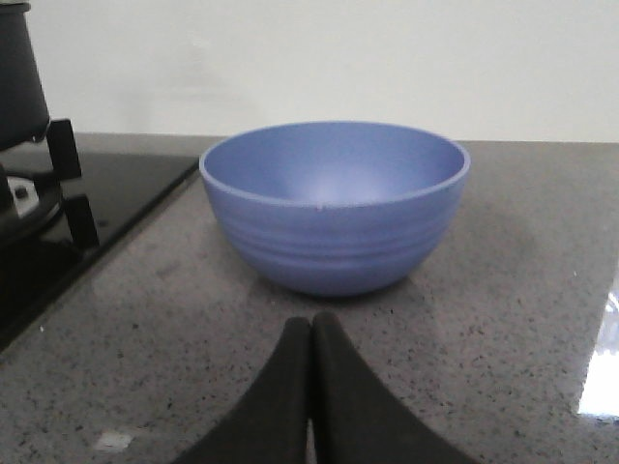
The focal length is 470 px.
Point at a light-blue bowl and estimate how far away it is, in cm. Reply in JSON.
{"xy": [334, 208], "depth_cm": 20.1}
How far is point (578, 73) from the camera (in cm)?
53.3
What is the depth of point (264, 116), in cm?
57.5
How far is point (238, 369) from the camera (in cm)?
21.8
